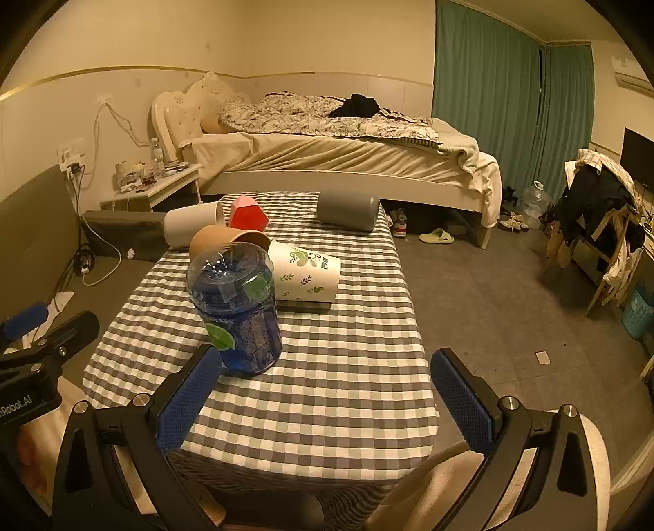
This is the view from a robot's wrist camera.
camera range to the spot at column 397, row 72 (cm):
193.8
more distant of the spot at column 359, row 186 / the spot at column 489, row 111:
spot at column 489, row 111
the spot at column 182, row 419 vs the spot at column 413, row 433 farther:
spot at column 413, row 433
